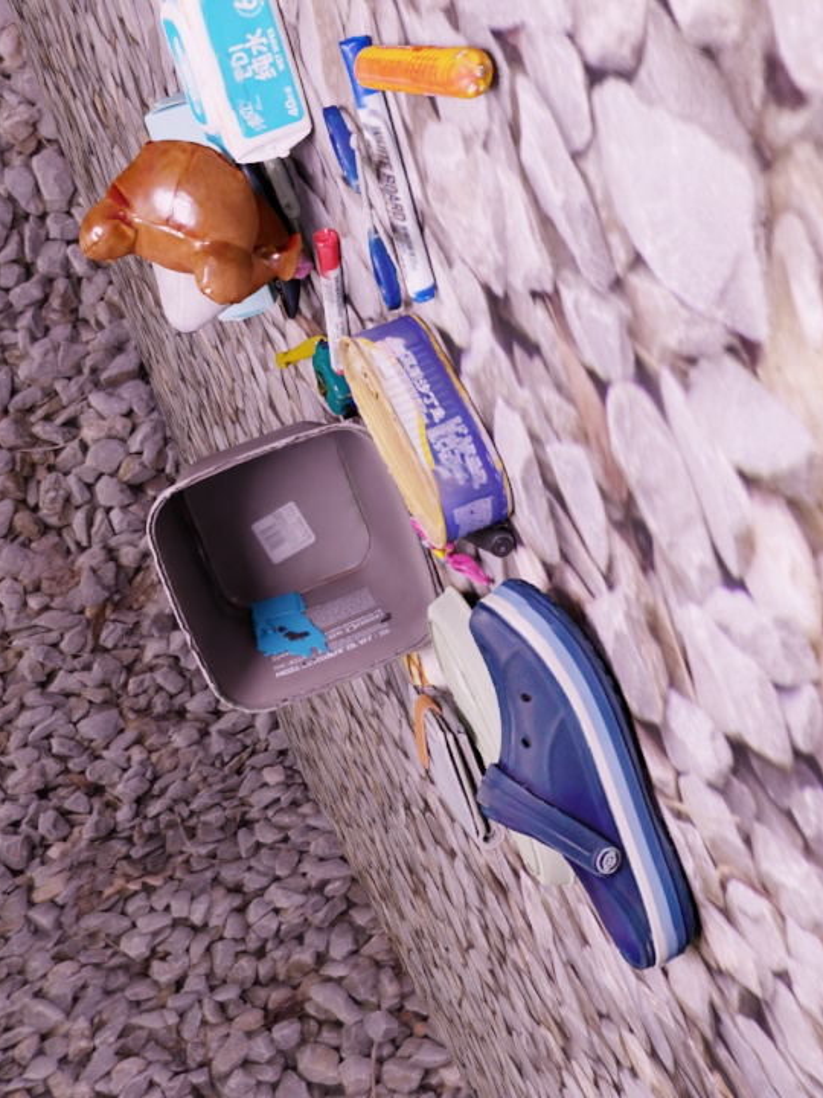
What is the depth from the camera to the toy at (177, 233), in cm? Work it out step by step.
Opposite edges: (96, 203), (303, 277)
Physical size across the line of sight ≈ 15.2 cm
Apparent size = √((303 − 96)² + (277 − 203)²) = 220 px
Focal length ≈ 1400 px
Distance = focal length × physical size / apparent size = 1400 × 15.2 / 220 = 96.7 cm
